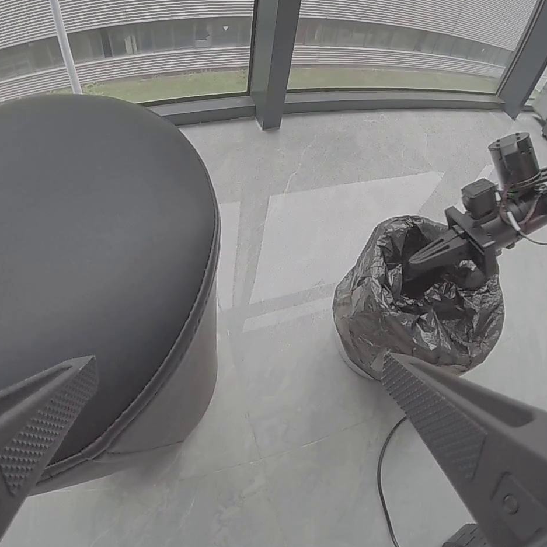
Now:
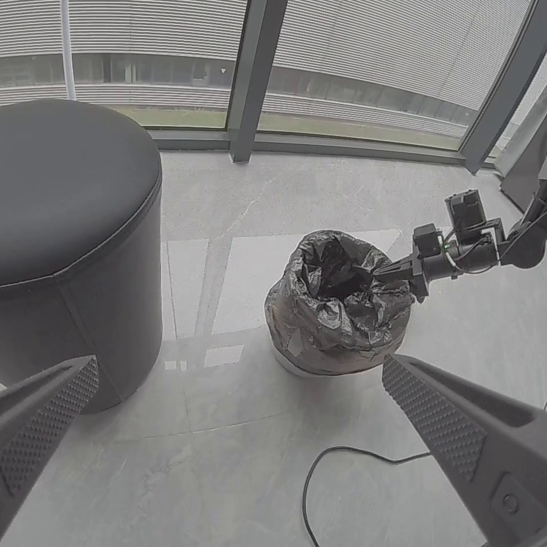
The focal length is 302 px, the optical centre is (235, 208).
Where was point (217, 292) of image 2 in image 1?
[269, 290]
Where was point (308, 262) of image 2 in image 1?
[388, 261]
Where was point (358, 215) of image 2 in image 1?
[408, 177]
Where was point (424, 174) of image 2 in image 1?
[465, 123]
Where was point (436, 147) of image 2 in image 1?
[473, 91]
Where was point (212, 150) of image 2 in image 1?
[236, 119]
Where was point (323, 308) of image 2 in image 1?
[417, 324]
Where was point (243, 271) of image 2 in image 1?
[294, 261]
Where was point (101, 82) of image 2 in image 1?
[102, 58]
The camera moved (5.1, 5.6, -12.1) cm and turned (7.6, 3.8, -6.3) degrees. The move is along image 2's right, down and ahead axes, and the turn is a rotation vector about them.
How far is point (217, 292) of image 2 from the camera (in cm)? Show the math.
Same point in image 1: (269, 290)
Lens distortion: small
With the camera's turn undone = (269, 290) rotated by (-7.6, -3.8, 6.3) degrees = (238, 337)
Shift in y = 337 - 292 = 45 px
Pixels from centre = 337 - 208 = 129 px
Depth = (focal length * move down - pixels from centre * move ahead) / shift = (302 * 5.6 - 129 * (-12.1)) / 45 = (1691.2 - (-1560.9)) / 45 = 3252.1 / 45 = 72.3 cm
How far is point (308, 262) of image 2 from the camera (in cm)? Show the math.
Same point in image 1: (388, 261)
Lens distortion: too large to triangulate
Depth ≈ 53.0 cm
